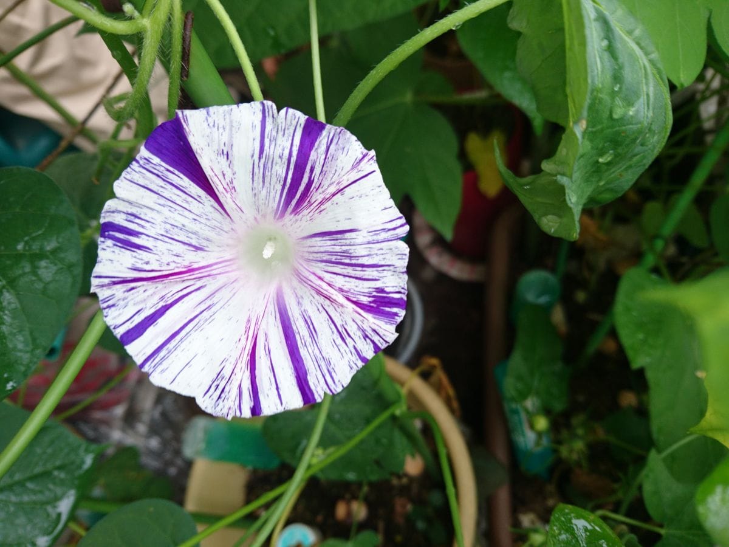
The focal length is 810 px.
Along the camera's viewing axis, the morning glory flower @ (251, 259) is 18 cm out.
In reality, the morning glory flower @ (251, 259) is 7 cm wide.
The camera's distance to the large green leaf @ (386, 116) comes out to 29 cm.
